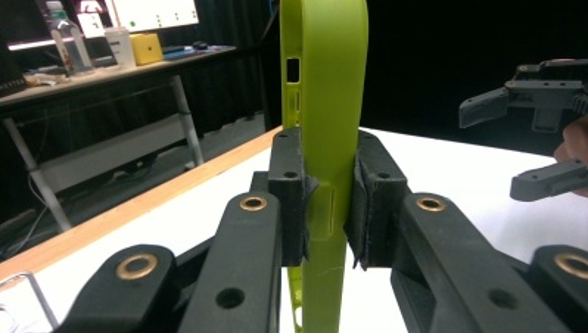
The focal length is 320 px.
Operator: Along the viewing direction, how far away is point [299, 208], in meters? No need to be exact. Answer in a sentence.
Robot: The depth of point [299, 208] is 0.08 m.
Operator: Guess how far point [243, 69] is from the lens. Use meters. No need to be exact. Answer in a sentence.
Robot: Point [243, 69] lies at roughly 2.54 m from the camera.
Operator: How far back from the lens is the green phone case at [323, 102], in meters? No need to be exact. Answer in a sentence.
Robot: From the lens, the green phone case at [323, 102] is about 0.07 m away.
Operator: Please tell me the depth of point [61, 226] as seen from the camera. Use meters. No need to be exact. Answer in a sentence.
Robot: Point [61, 226] appears at a camera distance of 1.46 m.
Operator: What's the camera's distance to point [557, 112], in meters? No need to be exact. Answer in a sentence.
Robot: In this image, the depth of point [557, 112] is roughly 0.25 m.
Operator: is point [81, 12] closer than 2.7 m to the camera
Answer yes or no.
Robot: Yes
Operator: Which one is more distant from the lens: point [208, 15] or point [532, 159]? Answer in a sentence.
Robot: From the camera's viewpoint, the farther of point [208, 15] and point [532, 159] is point [208, 15].
